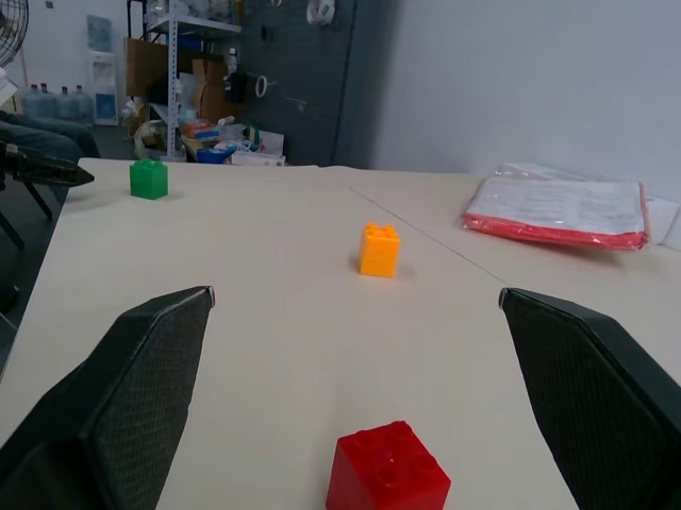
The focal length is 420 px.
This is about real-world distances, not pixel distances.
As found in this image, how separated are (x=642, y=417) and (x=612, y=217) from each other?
57.2 cm

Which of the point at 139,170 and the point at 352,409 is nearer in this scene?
the point at 352,409

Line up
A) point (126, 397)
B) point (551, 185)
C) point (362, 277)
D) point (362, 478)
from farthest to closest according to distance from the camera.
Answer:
point (551, 185)
point (362, 277)
point (362, 478)
point (126, 397)

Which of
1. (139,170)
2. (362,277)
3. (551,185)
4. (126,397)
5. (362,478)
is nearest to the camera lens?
(126,397)

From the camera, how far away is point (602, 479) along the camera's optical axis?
6.5 centimetres

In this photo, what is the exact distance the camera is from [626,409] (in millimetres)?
61

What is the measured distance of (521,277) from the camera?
42.5 centimetres

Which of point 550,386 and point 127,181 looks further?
point 127,181

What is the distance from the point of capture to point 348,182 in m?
0.713

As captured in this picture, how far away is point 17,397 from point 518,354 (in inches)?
8.83

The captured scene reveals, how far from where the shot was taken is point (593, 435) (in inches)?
2.65

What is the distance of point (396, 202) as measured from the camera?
0.628 m

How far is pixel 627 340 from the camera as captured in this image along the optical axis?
0.068 meters

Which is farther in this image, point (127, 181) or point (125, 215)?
point (127, 181)

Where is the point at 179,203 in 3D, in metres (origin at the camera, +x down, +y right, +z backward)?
(-0.061, -0.185, -0.492)

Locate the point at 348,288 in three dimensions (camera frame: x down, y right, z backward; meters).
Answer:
(0.028, 0.010, -0.352)

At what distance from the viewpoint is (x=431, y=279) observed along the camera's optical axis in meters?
0.389

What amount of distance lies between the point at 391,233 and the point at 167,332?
311mm

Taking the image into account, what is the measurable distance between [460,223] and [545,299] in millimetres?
510

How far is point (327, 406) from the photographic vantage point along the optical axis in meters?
0.220

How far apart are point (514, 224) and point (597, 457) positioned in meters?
0.509

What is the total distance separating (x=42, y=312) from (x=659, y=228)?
2.571ft

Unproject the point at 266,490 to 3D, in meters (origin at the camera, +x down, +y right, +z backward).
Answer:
(0.097, -0.029, -0.171)
